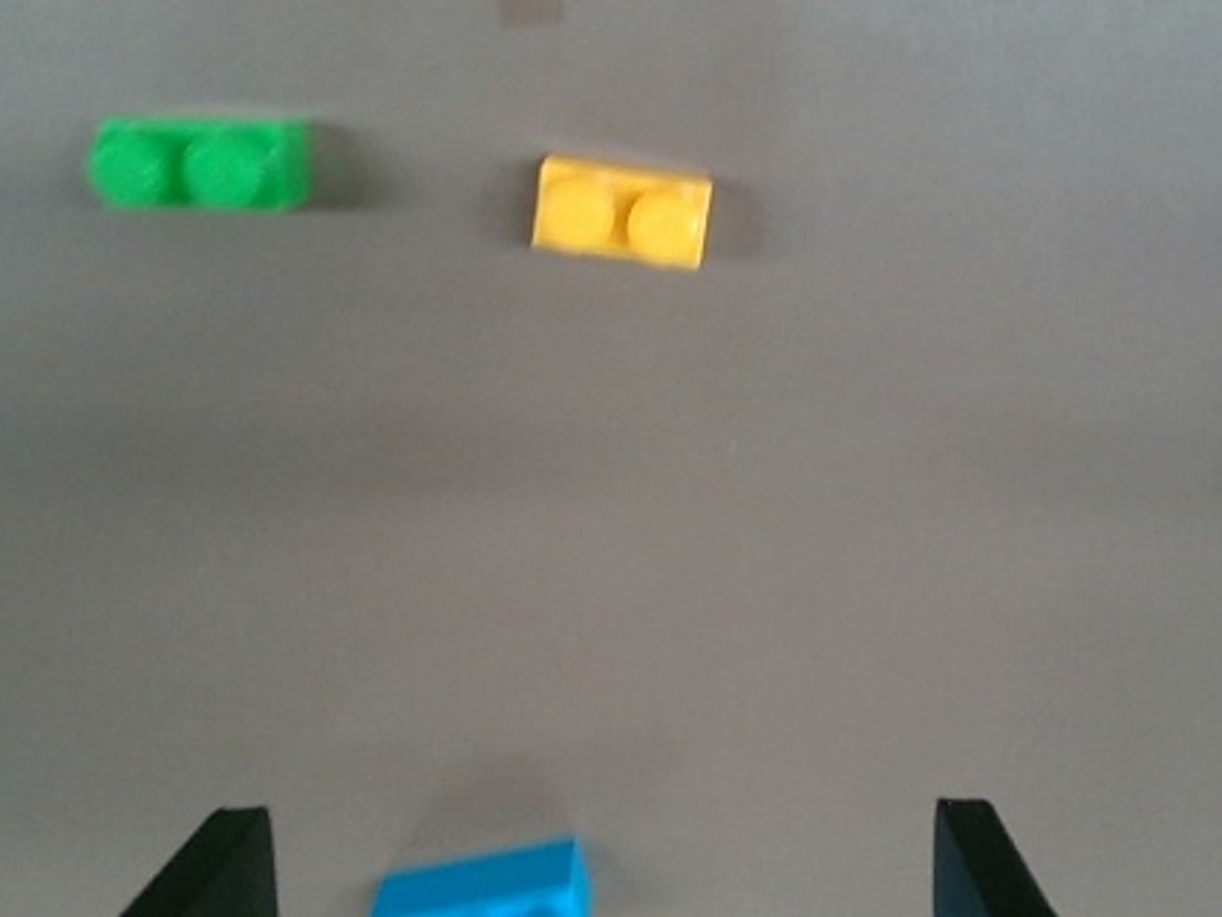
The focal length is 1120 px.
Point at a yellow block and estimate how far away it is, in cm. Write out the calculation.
Location: (598, 209)
Opposite edges: (536, 200), (705, 223)
Size in pixels = sqrt((705 - 536)^2 + (223 - 200)^2) = 171 px
True size ≈ 6.0 cm
Depth = focal length * true size / size in pixels = 1120 * 6.0 / 171 = 39.3 cm
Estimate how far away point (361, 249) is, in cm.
44.5
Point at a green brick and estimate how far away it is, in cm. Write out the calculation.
Location: (220, 165)
Opposite edges: (90, 164), (309, 164)
Size in pixels = 309 - 90 = 219 px
True size ≈ 7.4 cm
Depth = focal length * true size / size in pixels = 1120 * 7.4 / 219 = 37.8 cm
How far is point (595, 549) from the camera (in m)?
0.487
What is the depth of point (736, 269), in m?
0.455
